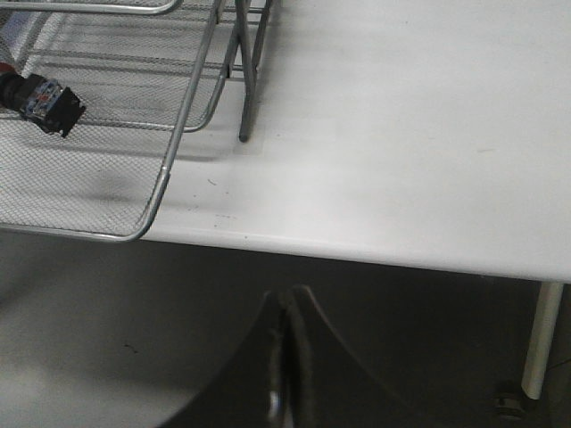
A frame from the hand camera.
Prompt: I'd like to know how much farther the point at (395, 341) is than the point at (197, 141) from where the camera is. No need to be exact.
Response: 56 centimeters

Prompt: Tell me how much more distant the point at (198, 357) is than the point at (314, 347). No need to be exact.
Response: 100 centimeters

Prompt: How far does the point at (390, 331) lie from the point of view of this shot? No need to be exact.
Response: 104 centimeters

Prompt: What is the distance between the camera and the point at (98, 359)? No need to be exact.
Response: 111 centimeters

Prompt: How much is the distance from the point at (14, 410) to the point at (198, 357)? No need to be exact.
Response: 45 centimeters

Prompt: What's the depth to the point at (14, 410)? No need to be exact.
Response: 106 centimeters

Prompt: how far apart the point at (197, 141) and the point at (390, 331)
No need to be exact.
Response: 76 centimeters

